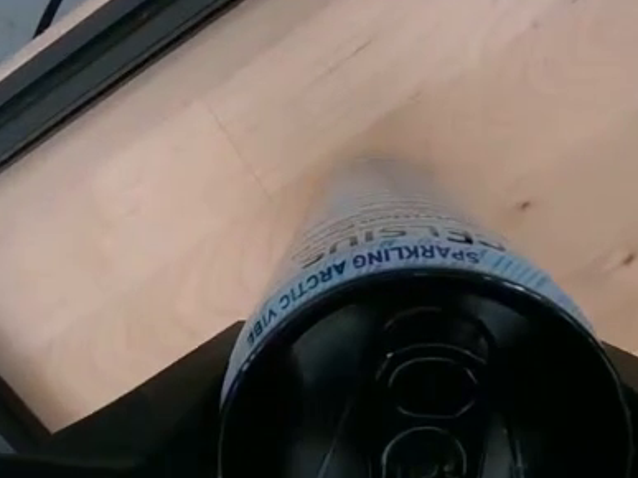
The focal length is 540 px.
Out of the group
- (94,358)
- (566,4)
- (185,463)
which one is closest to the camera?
(185,463)

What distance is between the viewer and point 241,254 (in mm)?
225

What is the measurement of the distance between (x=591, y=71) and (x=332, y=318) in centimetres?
18.2

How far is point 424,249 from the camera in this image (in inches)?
2.63

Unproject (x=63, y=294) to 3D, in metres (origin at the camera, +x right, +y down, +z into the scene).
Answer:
(-0.109, 0.024, 0.236)

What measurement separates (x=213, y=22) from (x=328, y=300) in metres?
0.170

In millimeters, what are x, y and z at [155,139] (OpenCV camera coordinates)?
(-64, -39, 216)

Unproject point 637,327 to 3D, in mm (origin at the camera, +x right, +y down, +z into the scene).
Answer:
(138, 38, 219)

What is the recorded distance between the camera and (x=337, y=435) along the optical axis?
0.221ft

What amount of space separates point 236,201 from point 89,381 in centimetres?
10.8

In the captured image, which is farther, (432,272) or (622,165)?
(622,165)

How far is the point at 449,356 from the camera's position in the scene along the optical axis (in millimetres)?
64

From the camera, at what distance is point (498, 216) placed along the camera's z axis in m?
0.212

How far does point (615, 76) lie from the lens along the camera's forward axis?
0.196 m

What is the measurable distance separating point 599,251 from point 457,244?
0.574ft

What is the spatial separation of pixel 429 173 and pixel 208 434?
162 millimetres

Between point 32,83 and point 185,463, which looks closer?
point 185,463

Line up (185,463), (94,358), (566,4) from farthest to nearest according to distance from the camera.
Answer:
1. (94,358)
2. (566,4)
3. (185,463)

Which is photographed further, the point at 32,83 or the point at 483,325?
the point at 32,83

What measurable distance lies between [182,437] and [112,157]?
0.179 m

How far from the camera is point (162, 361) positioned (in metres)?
0.240

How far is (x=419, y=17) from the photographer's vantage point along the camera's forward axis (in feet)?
0.648

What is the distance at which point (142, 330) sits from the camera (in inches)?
9.33
